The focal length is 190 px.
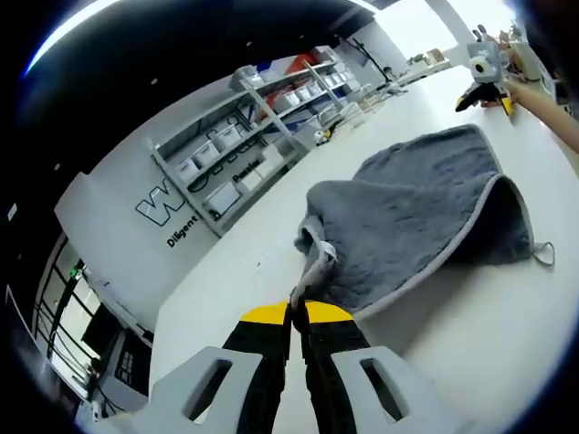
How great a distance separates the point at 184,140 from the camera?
2.16 meters

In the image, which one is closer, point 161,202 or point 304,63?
point 161,202

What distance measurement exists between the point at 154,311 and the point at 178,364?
7.786 ft

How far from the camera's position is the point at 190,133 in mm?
2128

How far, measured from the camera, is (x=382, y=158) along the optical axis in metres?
0.40

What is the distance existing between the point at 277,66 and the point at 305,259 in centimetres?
444.0

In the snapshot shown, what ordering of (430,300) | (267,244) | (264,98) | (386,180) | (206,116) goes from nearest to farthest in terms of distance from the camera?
(430,300) → (386,180) → (267,244) → (206,116) → (264,98)

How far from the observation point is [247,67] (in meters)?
2.21

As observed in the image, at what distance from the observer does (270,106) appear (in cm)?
306.3

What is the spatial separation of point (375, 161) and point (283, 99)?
2.83m

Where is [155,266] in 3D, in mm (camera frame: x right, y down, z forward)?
(-1745, 638, 2018)

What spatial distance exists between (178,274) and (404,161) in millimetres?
2675

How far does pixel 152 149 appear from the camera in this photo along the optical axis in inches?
62.00

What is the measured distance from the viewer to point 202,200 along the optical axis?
8.059ft

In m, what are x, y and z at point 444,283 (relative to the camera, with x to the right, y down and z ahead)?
(0.142, 0.061, 0.127)

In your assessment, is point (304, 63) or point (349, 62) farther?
point (349, 62)

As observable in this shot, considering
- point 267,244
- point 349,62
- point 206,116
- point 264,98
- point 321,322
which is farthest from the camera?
point 349,62

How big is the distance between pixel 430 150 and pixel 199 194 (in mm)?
2628

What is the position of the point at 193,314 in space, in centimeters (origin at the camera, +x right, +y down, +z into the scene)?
(-27.0, 27.1, 44.0)

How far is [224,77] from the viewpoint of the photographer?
2692 mm

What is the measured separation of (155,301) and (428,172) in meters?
2.84

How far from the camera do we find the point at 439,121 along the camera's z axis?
361 mm

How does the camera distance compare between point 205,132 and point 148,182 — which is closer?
point 148,182
